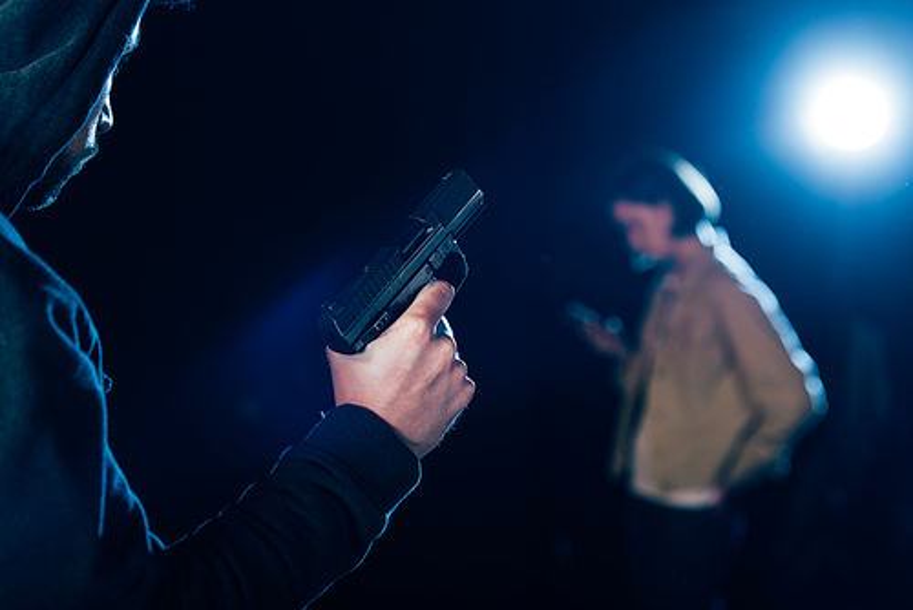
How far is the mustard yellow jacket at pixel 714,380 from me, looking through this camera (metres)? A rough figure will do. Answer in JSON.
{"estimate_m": 1.57}

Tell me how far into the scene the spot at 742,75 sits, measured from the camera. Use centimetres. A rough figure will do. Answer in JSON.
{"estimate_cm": 183}

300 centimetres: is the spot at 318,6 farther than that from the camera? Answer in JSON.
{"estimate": false}

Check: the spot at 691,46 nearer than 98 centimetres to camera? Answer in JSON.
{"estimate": false}

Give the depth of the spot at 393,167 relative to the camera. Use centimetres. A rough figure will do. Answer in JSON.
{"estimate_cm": 150}

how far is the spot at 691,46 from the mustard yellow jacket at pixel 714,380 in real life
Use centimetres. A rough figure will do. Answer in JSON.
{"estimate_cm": 91}

